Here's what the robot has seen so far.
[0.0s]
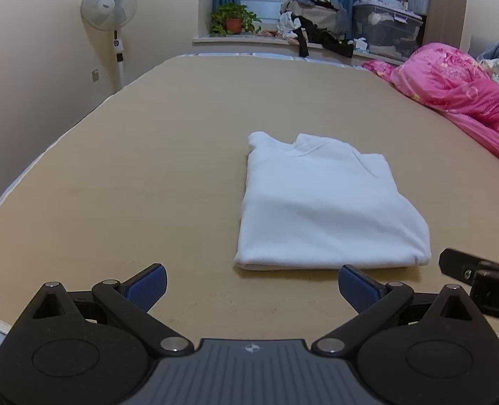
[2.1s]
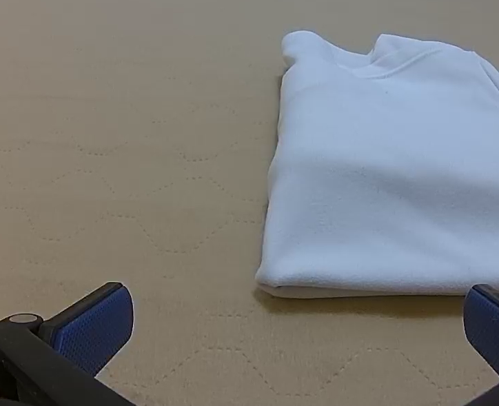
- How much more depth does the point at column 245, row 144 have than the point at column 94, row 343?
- About 29.4 cm.
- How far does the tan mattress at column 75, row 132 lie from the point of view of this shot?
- Depth: 42.6 cm.
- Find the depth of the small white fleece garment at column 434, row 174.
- Maybe 29.8 cm.
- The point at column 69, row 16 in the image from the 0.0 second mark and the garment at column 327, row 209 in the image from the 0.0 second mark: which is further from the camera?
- The point at column 69, row 16 in the image from the 0.0 second mark is the more distant one.
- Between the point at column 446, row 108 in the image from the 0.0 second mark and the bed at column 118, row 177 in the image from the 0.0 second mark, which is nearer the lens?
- The bed at column 118, row 177 in the image from the 0.0 second mark is nearer.
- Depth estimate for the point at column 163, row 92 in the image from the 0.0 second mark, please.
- Roughly 80.6 cm.
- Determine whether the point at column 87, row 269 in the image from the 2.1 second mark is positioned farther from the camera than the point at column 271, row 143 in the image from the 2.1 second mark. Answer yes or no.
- No.
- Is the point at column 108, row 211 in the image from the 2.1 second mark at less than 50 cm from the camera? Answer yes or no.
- Yes.
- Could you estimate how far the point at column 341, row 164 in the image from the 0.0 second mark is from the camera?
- 39.3 cm.
